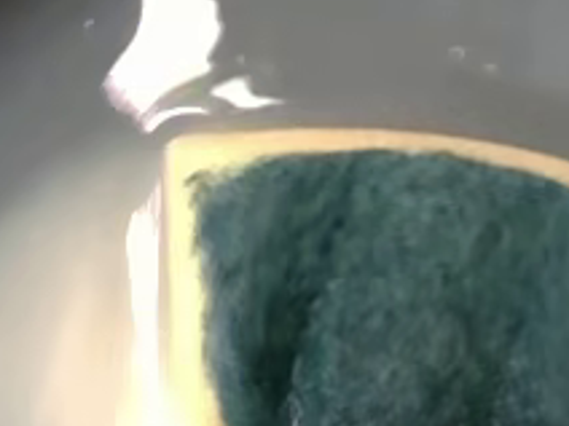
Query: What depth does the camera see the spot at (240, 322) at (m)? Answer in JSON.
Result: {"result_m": 0.089}
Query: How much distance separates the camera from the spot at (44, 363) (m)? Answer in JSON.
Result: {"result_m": 0.107}
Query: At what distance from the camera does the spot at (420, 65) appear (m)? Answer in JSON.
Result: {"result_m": 0.106}
